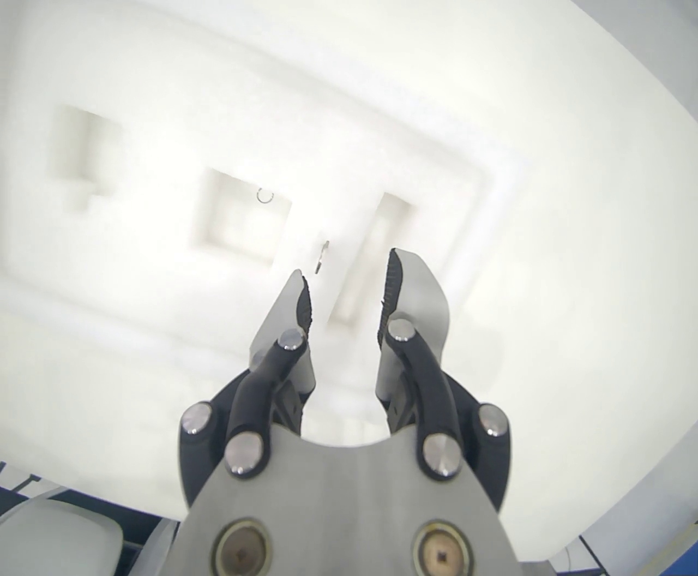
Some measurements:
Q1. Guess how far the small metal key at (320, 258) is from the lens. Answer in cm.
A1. The distance from the camera to the small metal key at (320, 258) is 17.2 cm.

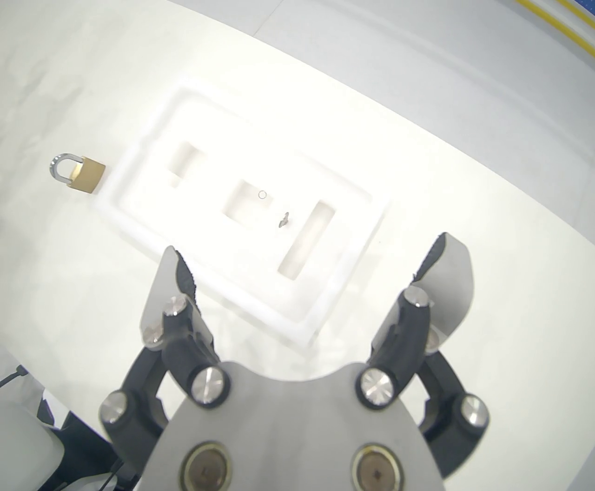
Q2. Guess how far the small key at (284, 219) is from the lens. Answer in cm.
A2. The distance from the camera to the small key at (284, 219) is 27.6 cm.

